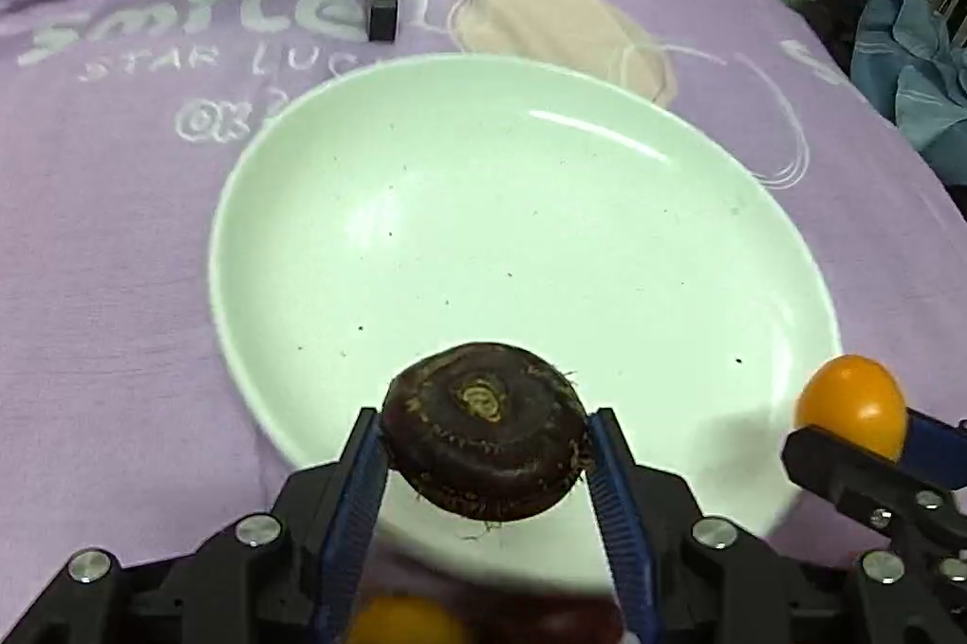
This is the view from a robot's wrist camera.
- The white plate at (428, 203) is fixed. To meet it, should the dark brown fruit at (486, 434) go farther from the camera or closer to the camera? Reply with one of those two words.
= farther
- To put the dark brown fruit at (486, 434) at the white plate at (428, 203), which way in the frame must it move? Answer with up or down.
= up
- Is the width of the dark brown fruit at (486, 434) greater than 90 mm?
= No.
